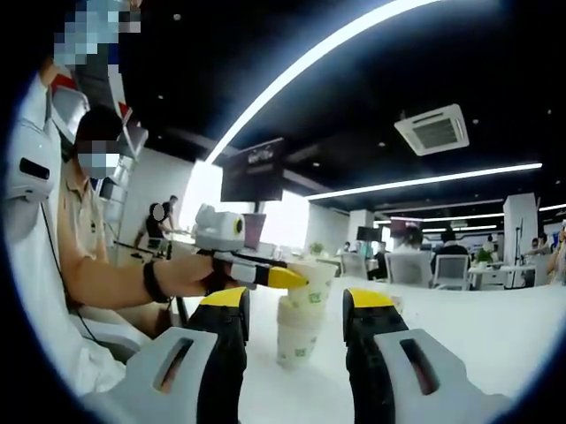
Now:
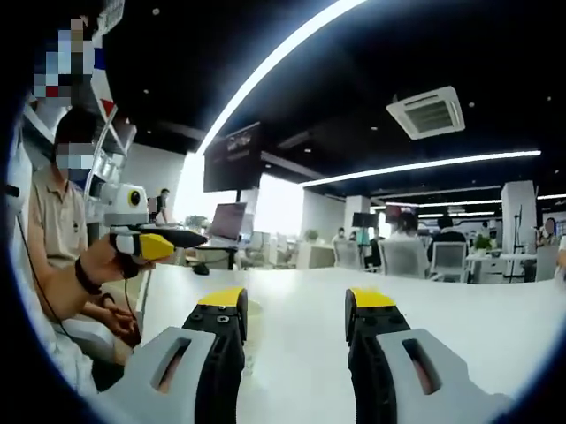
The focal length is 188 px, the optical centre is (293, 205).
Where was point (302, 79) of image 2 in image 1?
[315, 95]
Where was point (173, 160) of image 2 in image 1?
[182, 167]
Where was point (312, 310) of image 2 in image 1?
[335, 311]
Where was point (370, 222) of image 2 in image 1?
[374, 236]
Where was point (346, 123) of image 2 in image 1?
[354, 139]
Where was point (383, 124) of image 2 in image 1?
[390, 141]
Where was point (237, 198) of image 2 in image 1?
[255, 209]
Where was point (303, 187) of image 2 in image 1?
[309, 200]
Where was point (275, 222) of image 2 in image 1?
[281, 233]
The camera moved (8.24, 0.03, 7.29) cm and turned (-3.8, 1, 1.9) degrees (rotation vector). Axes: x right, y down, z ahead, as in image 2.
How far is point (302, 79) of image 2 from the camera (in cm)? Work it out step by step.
Same point in image 1: (315, 95)
Lens distortion: too large to triangulate
Depth by eye: about 206.6 cm
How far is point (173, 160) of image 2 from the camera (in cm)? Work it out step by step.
Same point in image 1: (182, 167)
Lens distortion: too large to triangulate
Depth by eye: about 423.5 cm
